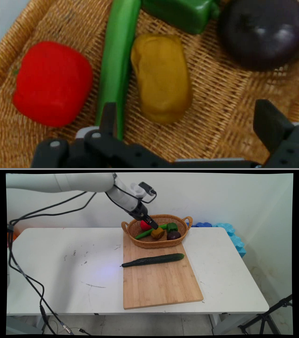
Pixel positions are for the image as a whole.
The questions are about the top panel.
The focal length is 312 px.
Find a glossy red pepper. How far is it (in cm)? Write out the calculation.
Position in the image: (50, 82)
Opposite edges: (39, 123), (66, 46)
Apparent size = √((66 − 39)² + (123 − 46)²) = 82 px
Actual size ≈ 7.5 cm
Distance = focal length × actual size ÷ apparent size = 312 × 7.5 ÷ 82 = 28.5 cm
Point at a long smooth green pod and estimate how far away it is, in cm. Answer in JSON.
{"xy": [117, 53], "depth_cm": 31.6}
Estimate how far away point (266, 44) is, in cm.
27.5
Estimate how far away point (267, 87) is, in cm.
31.8
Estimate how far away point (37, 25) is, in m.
0.313
